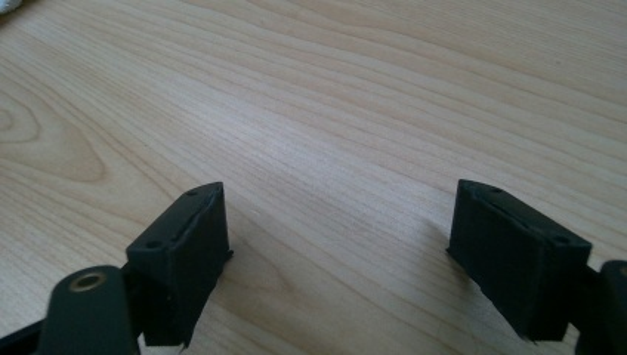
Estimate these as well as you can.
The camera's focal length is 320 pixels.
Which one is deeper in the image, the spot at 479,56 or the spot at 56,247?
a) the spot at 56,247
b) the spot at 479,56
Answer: b) the spot at 479,56
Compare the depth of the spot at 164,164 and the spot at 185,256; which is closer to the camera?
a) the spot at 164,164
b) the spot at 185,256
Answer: b) the spot at 185,256
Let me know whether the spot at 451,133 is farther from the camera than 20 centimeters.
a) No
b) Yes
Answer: a) No
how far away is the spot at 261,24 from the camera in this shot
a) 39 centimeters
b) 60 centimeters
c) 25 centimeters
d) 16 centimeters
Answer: d) 16 centimeters
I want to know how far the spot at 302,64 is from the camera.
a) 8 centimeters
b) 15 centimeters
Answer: b) 15 centimeters
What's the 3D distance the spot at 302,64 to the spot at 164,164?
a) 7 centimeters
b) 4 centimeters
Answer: a) 7 centimeters
